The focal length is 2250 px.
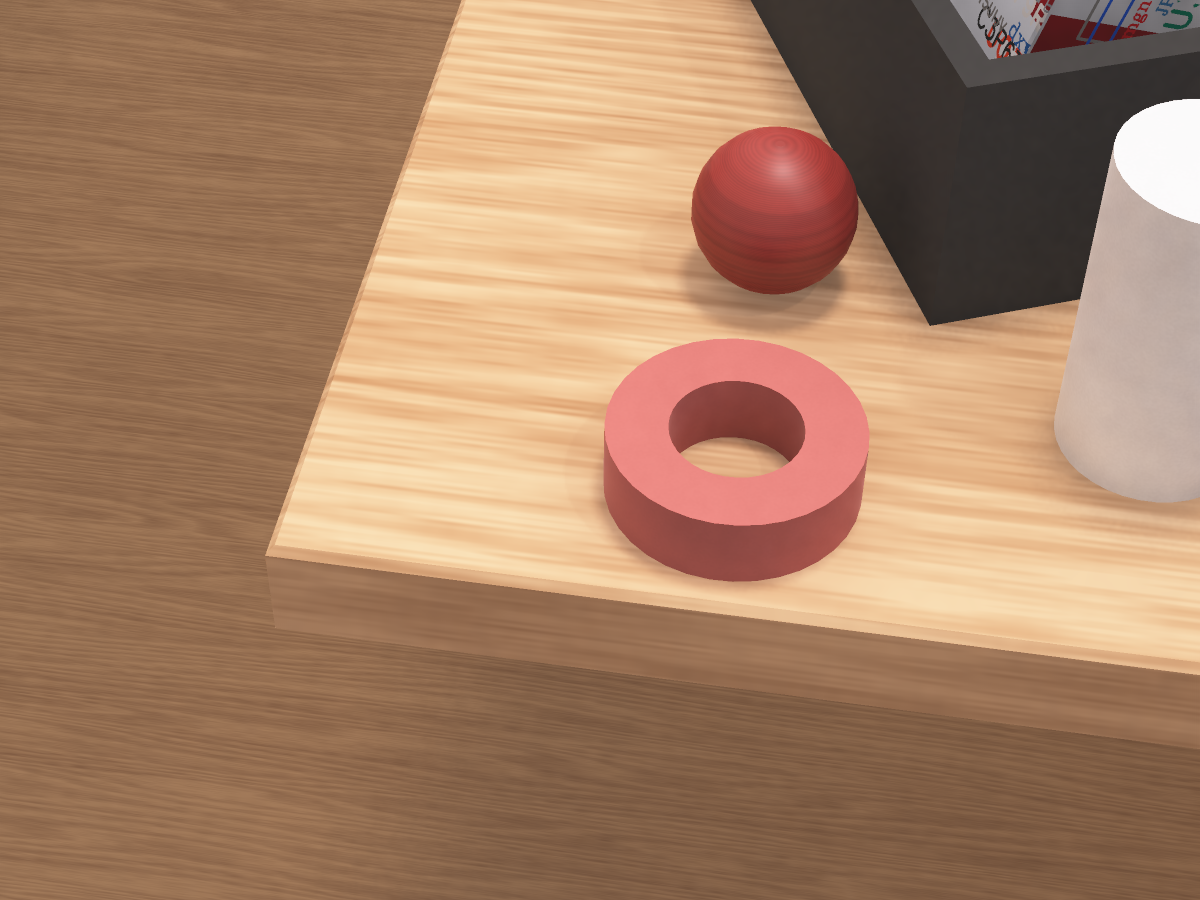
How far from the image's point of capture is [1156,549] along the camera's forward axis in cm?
52.5

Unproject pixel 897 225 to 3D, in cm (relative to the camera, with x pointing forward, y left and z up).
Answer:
(58.9, -7.8, 5.9)

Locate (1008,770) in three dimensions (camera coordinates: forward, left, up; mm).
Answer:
(1270, -230, -181)

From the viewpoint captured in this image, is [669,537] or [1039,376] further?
[1039,376]

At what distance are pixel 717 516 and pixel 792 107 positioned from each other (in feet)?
0.594

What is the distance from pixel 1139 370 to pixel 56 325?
44.31 inches

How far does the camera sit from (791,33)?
648mm

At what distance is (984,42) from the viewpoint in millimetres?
609

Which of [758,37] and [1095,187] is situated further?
[758,37]

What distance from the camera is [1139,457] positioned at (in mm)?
527

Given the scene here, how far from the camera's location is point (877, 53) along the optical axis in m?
0.580

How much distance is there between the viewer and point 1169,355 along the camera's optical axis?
503 mm

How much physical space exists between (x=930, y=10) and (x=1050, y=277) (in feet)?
0.256

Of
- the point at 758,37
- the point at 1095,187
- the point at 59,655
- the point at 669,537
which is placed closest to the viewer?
the point at 669,537

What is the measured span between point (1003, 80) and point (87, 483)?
3.246ft

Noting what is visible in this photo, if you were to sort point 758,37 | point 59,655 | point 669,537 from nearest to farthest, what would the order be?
point 669,537 → point 758,37 → point 59,655

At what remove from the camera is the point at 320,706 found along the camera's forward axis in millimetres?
1296

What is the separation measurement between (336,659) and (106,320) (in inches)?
13.57

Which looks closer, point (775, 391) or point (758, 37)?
point (775, 391)

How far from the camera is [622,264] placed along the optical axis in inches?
23.40

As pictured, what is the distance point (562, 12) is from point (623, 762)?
26.40 inches

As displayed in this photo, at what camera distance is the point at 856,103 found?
0.603 metres

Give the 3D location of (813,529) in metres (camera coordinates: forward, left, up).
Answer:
(0.511, -0.049, -0.018)
